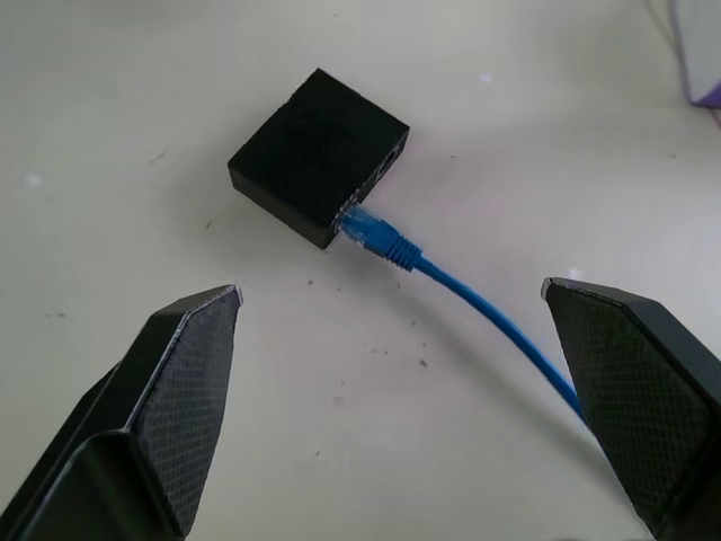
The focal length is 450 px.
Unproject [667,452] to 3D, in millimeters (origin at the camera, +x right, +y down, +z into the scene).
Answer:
(45, 26, 63)

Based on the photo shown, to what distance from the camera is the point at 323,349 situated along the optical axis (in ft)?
0.53

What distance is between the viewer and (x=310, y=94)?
0.17 meters

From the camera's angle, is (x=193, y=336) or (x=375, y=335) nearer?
(x=193, y=336)

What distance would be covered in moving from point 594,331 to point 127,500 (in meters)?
0.08

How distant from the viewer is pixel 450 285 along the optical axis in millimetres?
169

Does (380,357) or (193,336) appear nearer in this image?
(193,336)

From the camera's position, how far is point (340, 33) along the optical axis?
205 millimetres

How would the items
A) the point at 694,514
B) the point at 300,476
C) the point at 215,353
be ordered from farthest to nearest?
the point at 300,476 > the point at 215,353 > the point at 694,514

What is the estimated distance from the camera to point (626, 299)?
0.251 feet

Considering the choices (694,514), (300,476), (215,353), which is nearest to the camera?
(694,514)

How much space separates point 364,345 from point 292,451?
44 millimetres

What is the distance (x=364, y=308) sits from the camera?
0.17 metres

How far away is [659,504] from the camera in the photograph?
6.5cm

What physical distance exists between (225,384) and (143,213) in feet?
0.34

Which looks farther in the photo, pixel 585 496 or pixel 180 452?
pixel 585 496

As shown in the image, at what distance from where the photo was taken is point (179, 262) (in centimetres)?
16.5

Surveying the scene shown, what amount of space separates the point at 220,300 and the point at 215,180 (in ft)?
0.34

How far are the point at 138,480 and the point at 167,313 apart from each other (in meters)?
0.03

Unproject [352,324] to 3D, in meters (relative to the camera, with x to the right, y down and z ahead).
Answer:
(-0.001, 0.020, 0.166)

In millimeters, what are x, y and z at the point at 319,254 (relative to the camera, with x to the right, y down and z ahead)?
(-14, -6, 174)

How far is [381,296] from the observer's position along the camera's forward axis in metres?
0.17
